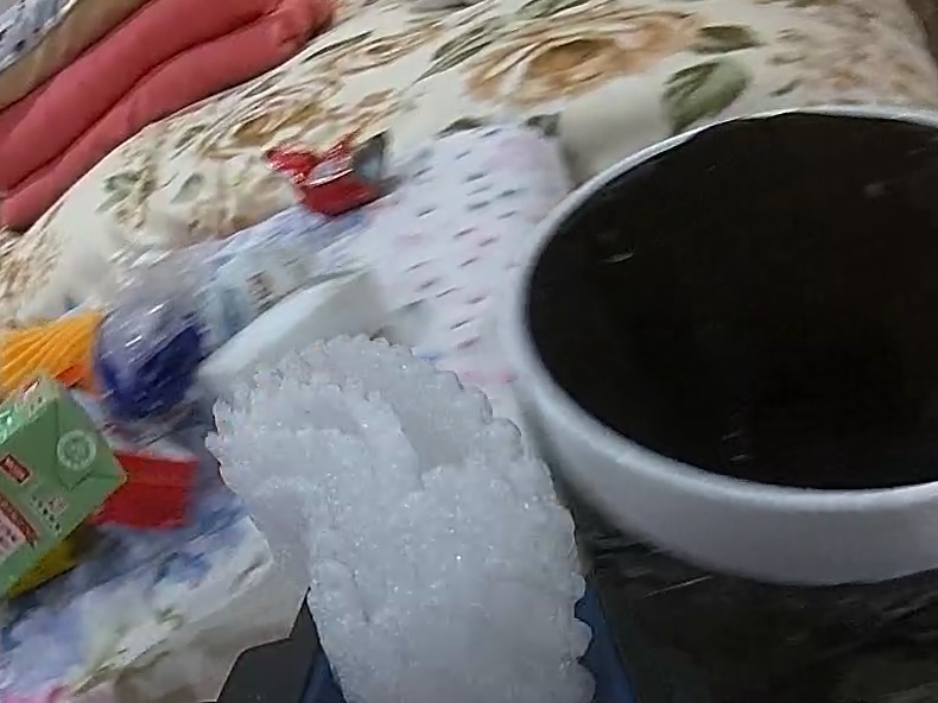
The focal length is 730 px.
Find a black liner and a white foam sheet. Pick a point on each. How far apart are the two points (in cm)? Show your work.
Black liner: at (826, 415), depth ~ 28.4 cm
White foam sheet: at (432, 569), depth ~ 9.5 cm
Offset across the image ~ 16.0 cm
Depth offset = 28.4 - 9.5 = 18.9 cm
Total distance = sqrt(offset across the image**2 + depth offset**2) = sqrt(16.0**2 + 18.9**2) = 24.8 cm
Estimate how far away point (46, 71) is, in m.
0.894
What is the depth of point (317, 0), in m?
1.099
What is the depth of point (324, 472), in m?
0.110
